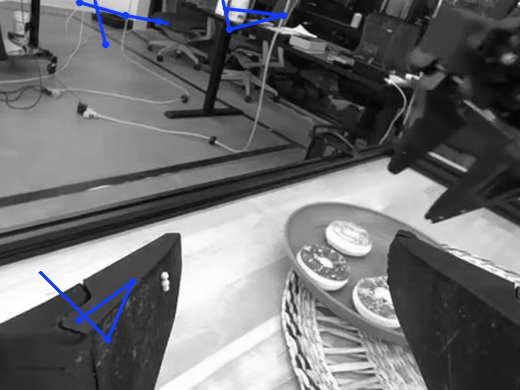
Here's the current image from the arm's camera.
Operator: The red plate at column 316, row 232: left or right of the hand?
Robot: Right
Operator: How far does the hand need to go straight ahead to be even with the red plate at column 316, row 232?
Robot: About 11.9 inches
